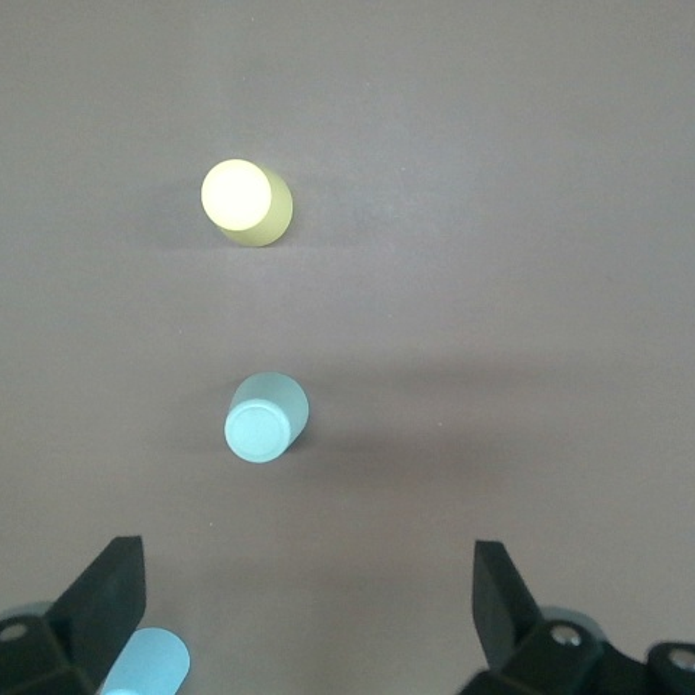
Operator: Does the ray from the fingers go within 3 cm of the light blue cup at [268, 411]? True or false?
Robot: False
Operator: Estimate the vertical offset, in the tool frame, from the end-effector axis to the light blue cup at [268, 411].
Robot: It's 2.8 cm down in the gripper's frame.
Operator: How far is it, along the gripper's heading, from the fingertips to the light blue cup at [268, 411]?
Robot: 30.7 cm in the pointing direction.
